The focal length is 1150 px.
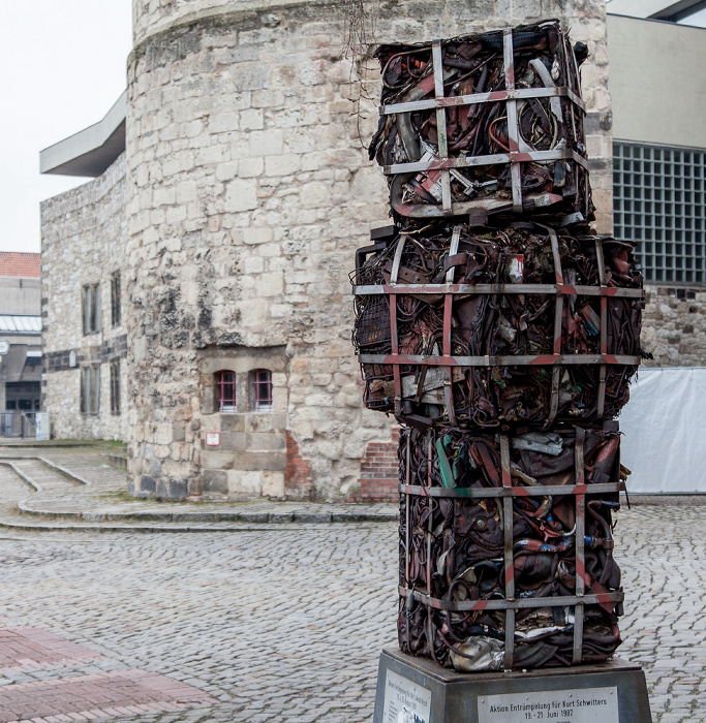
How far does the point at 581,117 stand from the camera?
4715mm

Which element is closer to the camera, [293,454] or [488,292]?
[488,292]

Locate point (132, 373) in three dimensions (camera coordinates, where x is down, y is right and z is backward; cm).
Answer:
(16, -296, -1539)

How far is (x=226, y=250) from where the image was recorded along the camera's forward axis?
46.1 ft

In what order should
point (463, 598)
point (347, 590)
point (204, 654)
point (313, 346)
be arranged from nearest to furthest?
point (463, 598), point (204, 654), point (347, 590), point (313, 346)

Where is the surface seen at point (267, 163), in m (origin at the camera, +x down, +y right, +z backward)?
(-2.40, -1.04, -13.90)

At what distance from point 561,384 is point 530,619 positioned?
874 millimetres

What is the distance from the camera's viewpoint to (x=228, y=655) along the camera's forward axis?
6.70 m

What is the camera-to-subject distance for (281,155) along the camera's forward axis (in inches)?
546

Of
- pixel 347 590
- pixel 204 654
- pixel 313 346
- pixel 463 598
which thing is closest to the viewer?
pixel 463 598

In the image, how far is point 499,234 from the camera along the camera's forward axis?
4312 millimetres

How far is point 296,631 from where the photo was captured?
729 centimetres

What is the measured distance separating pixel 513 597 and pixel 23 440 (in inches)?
1216

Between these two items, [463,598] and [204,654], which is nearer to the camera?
[463,598]

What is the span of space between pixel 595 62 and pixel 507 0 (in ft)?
4.25

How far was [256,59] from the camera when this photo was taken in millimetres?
14016

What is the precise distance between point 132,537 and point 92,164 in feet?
73.6

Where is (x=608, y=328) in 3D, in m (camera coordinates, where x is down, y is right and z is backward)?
(-0.13, 0.99, -4.44)

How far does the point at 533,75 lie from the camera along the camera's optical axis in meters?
4.43

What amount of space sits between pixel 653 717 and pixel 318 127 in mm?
9877

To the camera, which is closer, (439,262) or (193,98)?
(439,262)

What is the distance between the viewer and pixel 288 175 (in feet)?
45.3

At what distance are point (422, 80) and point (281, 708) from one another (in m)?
3.00
